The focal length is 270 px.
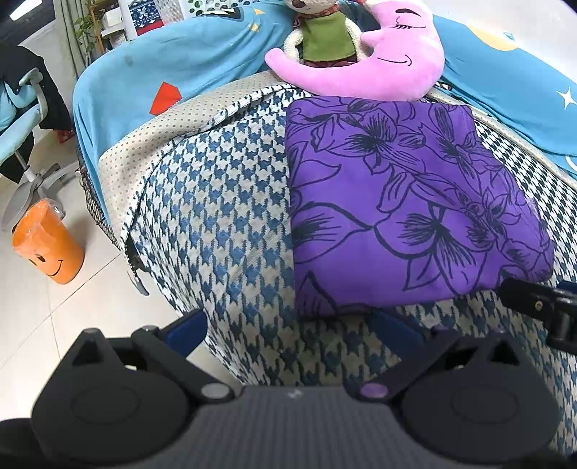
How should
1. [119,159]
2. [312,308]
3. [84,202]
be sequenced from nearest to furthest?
[312,308] → [119,159] → [84,202]

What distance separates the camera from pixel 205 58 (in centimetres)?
32.9

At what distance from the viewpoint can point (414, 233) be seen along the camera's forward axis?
0.615 ft

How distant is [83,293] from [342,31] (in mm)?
966

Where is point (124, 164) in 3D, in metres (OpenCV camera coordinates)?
(-0.225, -0.111, 0.289)

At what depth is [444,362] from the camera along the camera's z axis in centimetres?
7.5

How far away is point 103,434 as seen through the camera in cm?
3.5

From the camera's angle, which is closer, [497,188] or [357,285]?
[357,285]

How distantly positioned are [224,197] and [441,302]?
0.758 feet

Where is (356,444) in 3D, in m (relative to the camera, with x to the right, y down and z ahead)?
(0.012, 0.039, 0.042)

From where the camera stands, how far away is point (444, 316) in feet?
0.628

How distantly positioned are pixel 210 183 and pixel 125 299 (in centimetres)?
55.9

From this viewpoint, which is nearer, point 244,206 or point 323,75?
point 244,206

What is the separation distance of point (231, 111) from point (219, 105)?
0.064 ft

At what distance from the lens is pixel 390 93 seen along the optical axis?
0.333m

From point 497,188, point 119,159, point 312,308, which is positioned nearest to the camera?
point 312,308

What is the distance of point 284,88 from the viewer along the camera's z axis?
1.212 feet

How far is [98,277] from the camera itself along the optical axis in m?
0.674

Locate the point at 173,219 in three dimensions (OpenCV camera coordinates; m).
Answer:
(-0.134, -0.032, 0.272)

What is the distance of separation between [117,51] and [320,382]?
0.472 metres

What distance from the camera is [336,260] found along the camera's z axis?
18.3 cm

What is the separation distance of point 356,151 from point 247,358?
205mm
